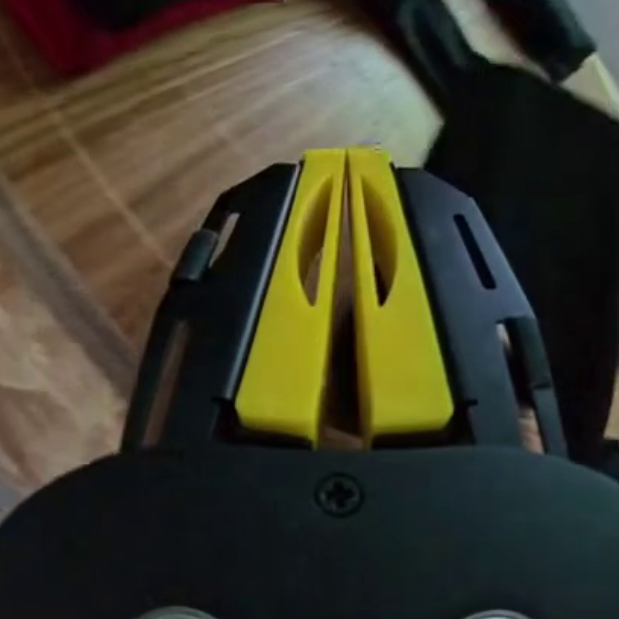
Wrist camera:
Pick the farther one: the surface at (53, 12) or the surface at (122, 94). Reply in plain English. Answer: That's the surface at (122, 94).
what is distance of the surface at (5, 21) to the camera
Reply in plain English. Answer: Its depth is about 13.7 cm.
which is nearer, the surface at (85, 480) or the surface at (116, 91)
Reply in plain English. Answer: The surface at (85, 480) sits closer.
What's the spatial distance between the surface at (158, 484) and the surface at (85, 480)? Reply in plain English. Answer: Close to 1.2 cm.
Quick one: depth of the surface at (241, 334)? Reply in plain English. Answer: About 7.9 cm.
How far is the surface at (53, 12) from the surface at (5, 21)? Reply in plain English. Answer: I get 3.6 cm.
Give me the range from the camera to the surface at (158, 484). Reply in plain English. Answer: I'd say 5.8 cm.
